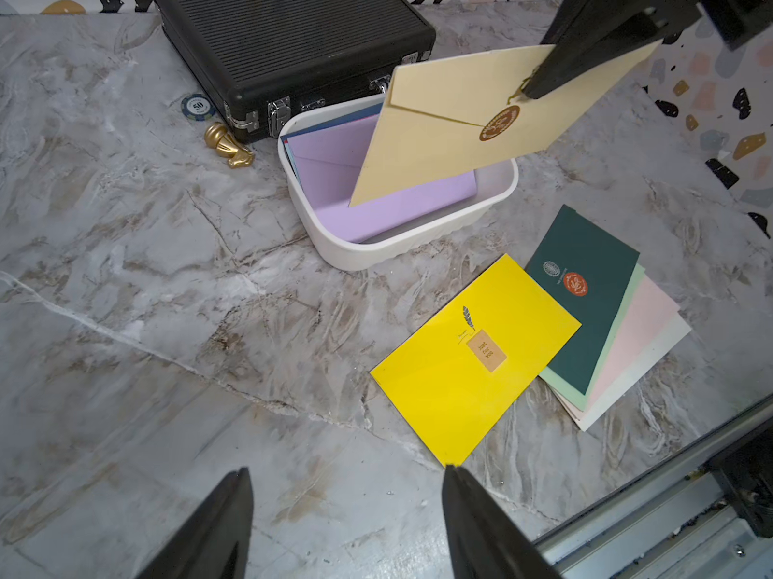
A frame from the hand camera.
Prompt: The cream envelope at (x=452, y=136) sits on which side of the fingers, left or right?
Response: right

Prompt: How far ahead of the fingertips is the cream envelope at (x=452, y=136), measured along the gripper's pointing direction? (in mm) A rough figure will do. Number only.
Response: 186

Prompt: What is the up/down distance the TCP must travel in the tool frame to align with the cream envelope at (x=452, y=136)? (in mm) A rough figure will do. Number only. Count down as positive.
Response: -82

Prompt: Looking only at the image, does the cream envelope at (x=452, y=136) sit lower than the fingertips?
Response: no

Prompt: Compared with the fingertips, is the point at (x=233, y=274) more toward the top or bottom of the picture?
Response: top

